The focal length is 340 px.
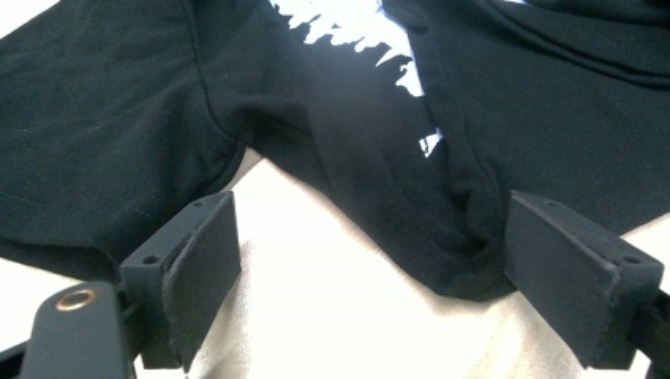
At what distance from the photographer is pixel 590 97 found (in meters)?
0.133

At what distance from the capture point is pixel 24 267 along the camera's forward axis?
91 millimetres

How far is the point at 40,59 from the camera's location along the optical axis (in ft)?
0.464

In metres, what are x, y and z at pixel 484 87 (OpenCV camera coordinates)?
(0.060, -0.041, 0.138)

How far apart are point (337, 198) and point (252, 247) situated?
0.026 m

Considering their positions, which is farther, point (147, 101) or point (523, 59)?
point (523, 59)

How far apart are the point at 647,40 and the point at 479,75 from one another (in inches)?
3.58

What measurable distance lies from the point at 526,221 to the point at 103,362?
8.4 cm

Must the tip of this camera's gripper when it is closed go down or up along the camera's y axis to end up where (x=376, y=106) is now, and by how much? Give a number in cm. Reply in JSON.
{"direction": "up", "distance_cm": 3.8}

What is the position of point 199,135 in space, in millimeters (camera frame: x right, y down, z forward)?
(-44, -18, 111)

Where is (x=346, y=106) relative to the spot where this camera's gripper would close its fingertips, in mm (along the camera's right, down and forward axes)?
(-5, -37, 9)

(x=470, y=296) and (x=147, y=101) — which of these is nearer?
(x=470, y=296)

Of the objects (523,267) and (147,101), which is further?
(147,101)

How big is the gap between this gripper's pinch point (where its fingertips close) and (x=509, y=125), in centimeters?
6.0

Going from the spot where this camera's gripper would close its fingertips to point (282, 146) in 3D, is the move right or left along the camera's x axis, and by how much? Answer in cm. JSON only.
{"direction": "left", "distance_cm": 2.6}

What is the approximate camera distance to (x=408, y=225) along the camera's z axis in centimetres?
9.0

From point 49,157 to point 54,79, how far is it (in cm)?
4.8

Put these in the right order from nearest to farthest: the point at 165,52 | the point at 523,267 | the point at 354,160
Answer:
1. the point at 523,267
2. the point at 354,160
3. the point at 165,52

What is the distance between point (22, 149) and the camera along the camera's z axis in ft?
0.349

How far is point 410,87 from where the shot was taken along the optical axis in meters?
0.137

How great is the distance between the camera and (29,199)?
96mm

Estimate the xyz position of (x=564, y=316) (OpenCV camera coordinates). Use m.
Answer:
(0.046, 0.025, 0.068)

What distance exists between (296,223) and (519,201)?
0.184ft

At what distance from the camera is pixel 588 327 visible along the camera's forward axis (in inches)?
2.45

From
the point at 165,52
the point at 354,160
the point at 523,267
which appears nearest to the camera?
the point at 523,267

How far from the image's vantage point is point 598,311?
6.1 cm
